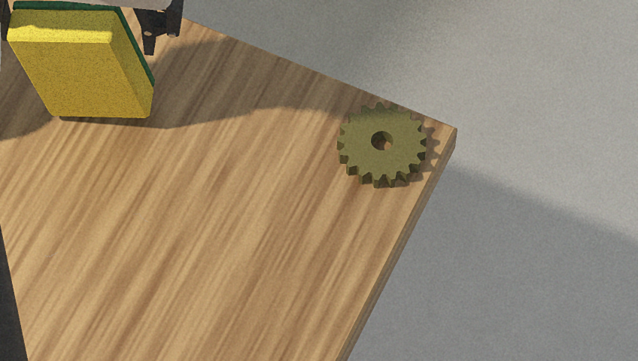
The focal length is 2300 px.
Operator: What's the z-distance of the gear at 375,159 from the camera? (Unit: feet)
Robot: About 5 ft.
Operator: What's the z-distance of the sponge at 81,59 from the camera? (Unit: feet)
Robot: About 5 ft.
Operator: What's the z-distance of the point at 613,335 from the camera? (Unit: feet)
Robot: About 7 ft.
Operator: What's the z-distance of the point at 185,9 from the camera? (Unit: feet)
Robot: About 8 ft.
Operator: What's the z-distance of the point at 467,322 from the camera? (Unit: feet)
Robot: About 7 ft.
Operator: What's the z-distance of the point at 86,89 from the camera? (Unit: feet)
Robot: About 5 ft.
